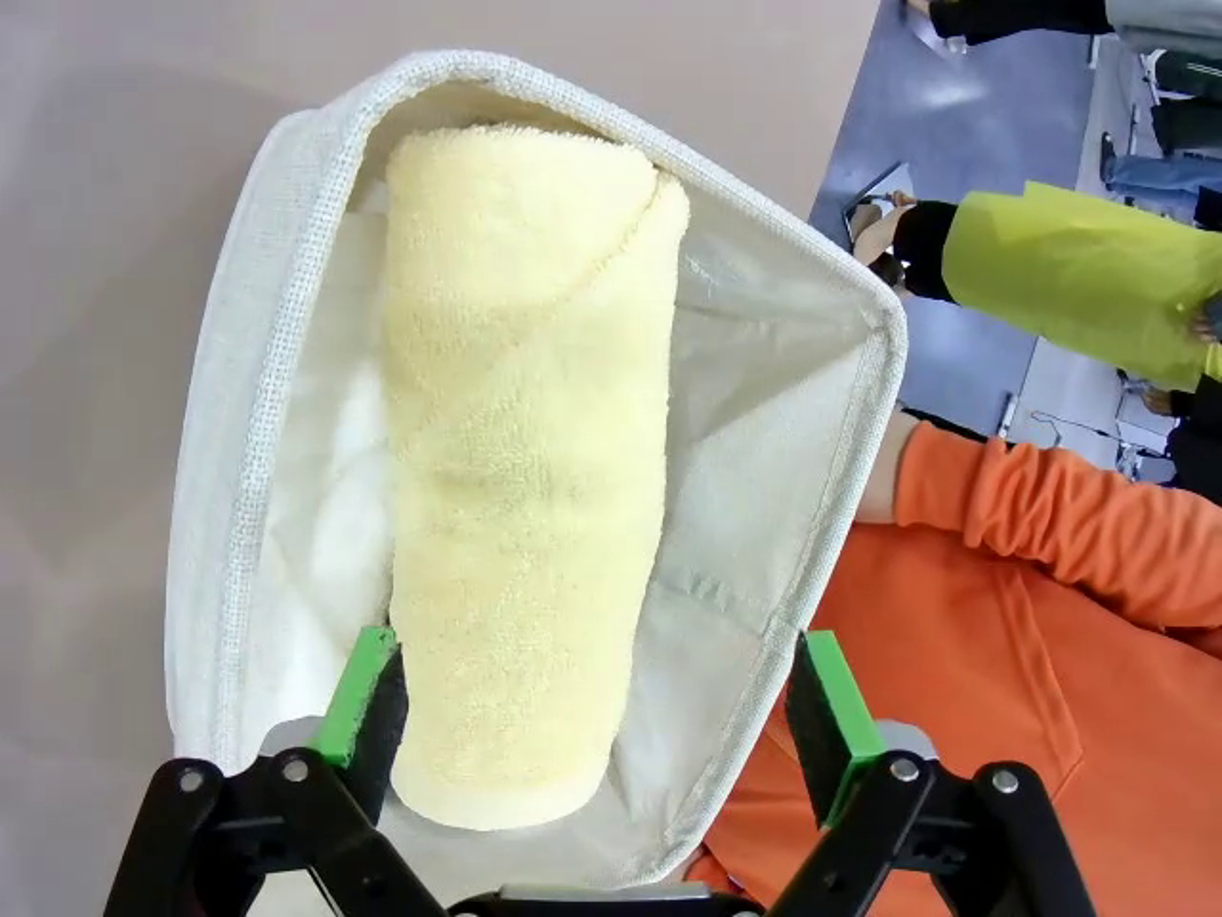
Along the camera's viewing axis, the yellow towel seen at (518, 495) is 17.3 cm out.
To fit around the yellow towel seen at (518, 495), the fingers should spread 7.6 cm.
